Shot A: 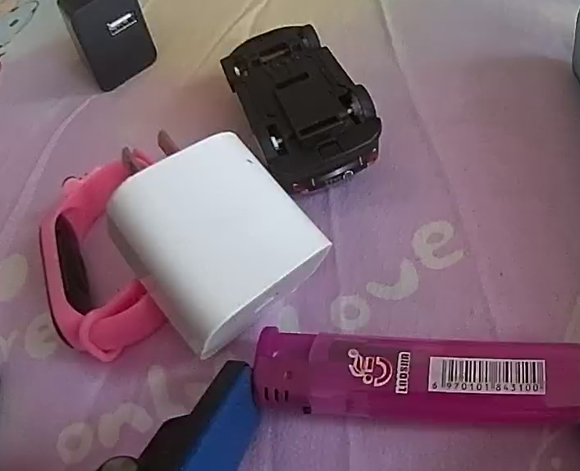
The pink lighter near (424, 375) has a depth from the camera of 4.2 inches.
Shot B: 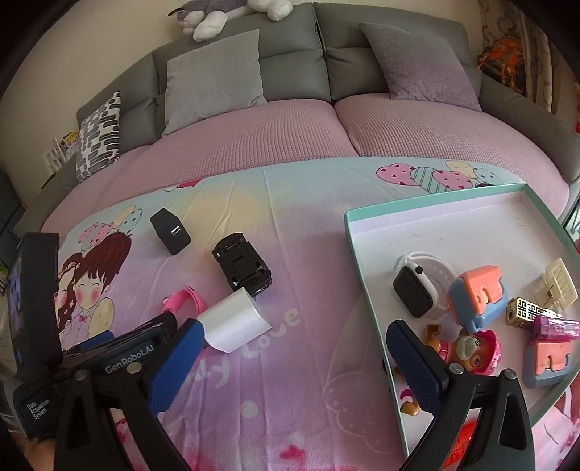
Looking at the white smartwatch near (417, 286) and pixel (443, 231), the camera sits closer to the white smartwatch near (417, 286).
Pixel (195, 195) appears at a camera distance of 12.2 inches.
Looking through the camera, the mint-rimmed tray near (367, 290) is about 5.7 inches away.
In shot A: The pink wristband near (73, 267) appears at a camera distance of 5.9 inches.
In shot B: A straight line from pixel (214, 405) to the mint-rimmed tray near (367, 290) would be 5.7 inches long.
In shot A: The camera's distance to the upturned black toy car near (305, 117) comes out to 5.5 inches.
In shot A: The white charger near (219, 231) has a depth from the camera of 4.6 inches.
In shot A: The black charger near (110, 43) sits 8.0 inches from the camera.
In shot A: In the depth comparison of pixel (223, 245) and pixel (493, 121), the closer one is pixel (223, 245).
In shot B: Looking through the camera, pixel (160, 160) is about 18.9 inches away.
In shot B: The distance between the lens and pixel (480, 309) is 4.0 inches.
